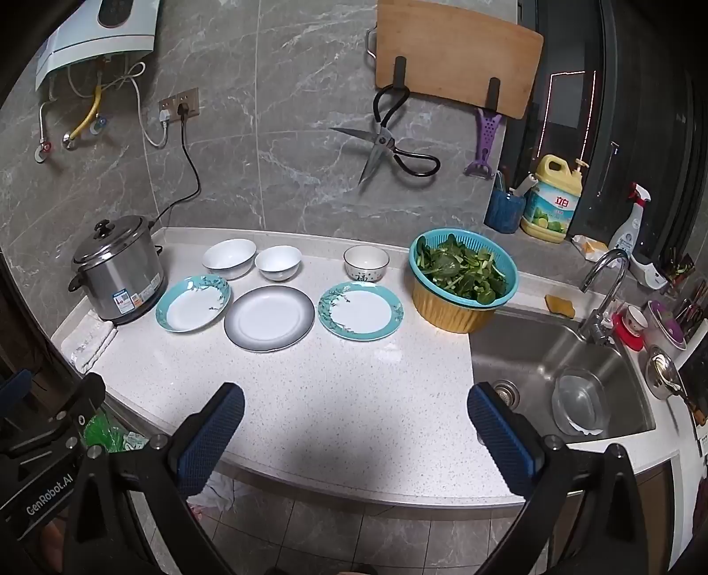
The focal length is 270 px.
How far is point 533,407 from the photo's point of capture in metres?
0.66

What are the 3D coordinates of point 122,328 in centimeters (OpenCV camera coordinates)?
(-60.2, 5.5, 50.7)

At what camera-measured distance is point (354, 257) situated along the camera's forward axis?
0.71 meters

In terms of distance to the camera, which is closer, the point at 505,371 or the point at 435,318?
the point at 435,318

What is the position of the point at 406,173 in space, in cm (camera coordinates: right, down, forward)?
(12.0, -31.1, 57.1)

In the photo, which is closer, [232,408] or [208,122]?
[232,408]

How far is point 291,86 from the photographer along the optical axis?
462 millimetres

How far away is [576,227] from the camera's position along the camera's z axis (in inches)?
23.69

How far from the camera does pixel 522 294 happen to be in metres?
0.70

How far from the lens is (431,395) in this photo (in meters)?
0.46

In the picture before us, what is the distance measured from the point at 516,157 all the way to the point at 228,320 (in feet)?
2.76

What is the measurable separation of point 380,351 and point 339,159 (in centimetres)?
45.0

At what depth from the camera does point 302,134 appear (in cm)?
54.5

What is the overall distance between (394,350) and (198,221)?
29.13 inches

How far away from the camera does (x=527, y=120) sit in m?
0.48

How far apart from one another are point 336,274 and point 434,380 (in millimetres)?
371
